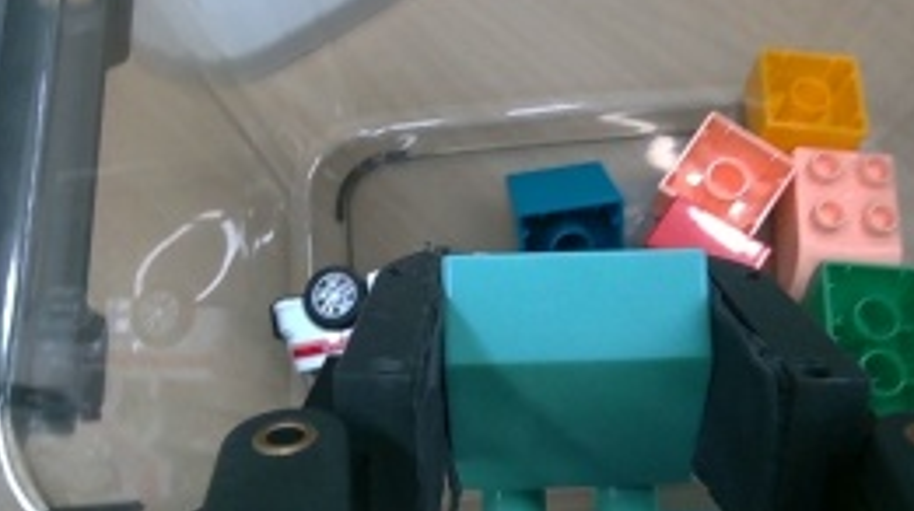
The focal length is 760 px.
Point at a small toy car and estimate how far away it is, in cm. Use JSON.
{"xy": [320, 313], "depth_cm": 20.1}
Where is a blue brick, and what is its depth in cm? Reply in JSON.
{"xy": [565, 208], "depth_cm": 22.6}
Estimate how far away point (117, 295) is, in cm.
14.6
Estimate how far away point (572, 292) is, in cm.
9.1
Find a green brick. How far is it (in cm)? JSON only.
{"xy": [884, 334], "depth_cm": 21.6}
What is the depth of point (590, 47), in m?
0.279
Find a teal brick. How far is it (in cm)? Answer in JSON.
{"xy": [569, 358], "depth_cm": 8.8}
